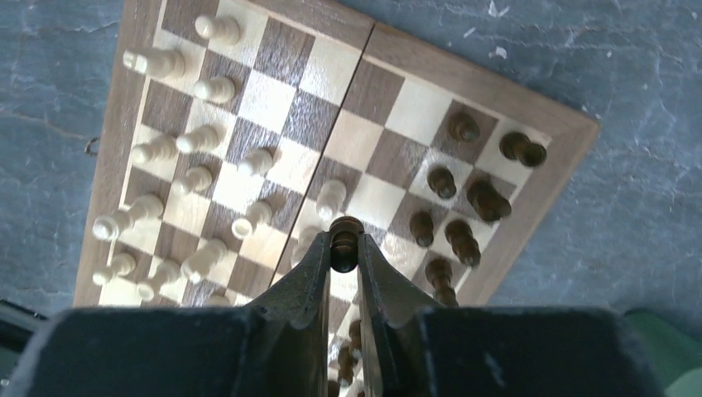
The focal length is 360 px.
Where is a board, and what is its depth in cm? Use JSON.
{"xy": [352, 95], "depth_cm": 21.2}
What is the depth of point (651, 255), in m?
0.248
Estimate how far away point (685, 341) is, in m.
0.230
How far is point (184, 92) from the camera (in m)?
0.223
